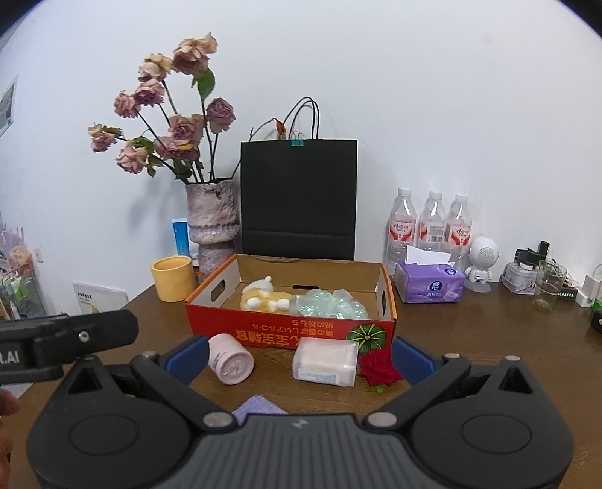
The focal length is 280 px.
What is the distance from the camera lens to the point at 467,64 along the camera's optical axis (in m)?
0.45

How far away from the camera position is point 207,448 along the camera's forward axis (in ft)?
0.15

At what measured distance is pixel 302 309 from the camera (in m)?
0.39

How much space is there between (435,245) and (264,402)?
511 millimetres

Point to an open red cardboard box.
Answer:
(233, 327)

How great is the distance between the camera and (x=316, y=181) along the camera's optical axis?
544 millimetres

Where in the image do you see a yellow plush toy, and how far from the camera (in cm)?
[263,297], 47.6 cm

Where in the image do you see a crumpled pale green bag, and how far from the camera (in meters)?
(327, 305), 0.407 meters

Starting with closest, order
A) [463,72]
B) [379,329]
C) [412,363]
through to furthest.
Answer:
[412,363] → [379,329] → [463,72]

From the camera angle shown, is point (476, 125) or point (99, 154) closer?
point (476, 125)

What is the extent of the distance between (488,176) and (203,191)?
2.271 ft

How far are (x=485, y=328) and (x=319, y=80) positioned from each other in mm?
657

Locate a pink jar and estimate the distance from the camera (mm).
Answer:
[230,359], 339 mm

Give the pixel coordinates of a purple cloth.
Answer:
(256, 408)

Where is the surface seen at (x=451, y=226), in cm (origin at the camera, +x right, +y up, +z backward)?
(35.3, 10.7, -58.4)

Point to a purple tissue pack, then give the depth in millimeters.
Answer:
(429, 284), 531 millimeters

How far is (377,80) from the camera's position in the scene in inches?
20.83

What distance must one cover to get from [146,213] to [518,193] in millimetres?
1092

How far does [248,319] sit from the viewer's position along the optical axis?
16.03 inches

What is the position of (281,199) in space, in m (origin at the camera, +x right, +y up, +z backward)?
(-0.041, 0.151, -0.575)

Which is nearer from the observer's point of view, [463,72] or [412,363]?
[412,363]

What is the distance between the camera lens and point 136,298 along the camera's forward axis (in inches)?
22.79

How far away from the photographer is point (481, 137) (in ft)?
1.71
